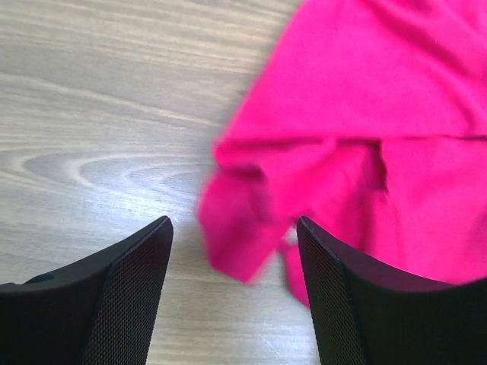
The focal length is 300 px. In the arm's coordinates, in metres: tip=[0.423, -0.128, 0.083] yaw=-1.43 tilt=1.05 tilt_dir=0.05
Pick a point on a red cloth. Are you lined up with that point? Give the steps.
Red cloth: pixel (358, 134)
Going straight down, the gripper lands at: (223, 226)
Gap right in the picture ≈ 0.093 m
Gap up in the picture ≈ 0.065 m
Picture right, in the arm's axes = (cos(yaw), sin(yaw)) = (cos(-1.43), sin(-1.43)) = (0.140, -0.990)
Picture up, in the arm's axes = (-sin(yaw), cos(yaw)) = (0.990, 0.140)
Move = gap right × picture right + gap up × picture up = 0.093 × (0.140, -0.990) + 0.065 × (0.990, 0.140) = (0.077, -0.083) m
Goal = tip + move = (0.423, -0.128) + (0.077, -0.083) = (0.500, -0.211) m
Length of the move = √(0.077² + (-0.083)²) = 0.113 m
Lined up (within 0.02 m)? 0.113 ≥ 0.02, so no
